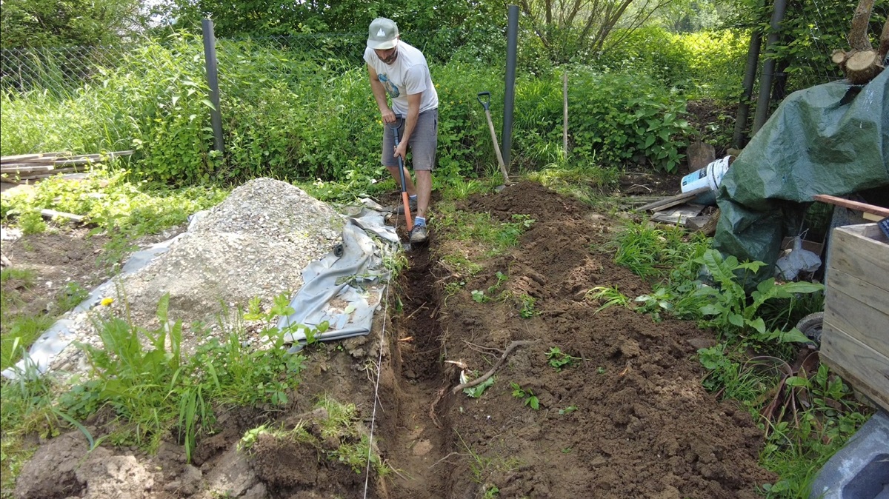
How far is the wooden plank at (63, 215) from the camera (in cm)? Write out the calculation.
Opposite edges: (40, 212), (85, 219)
Physical size: about 32.3 cm
Size in pixels = sqrt((85 - 40)^2 + (219 - 212)^2) = 46 px
Focal length: about 590 px
Distance from the camera = focal length * physical size / size in pixels = 590 * 32.3 / 46 = 414.3 cm
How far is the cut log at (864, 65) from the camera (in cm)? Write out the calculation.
Opposite edges: (844, 67), (883, 67)
Physical size: about 23.2 cm
Size in pixels = 883 - 844 = 39 px
Distance from the camera = focal length * physical size / size in pixels = 590 * 23.2 / 39 = 351.0 cm
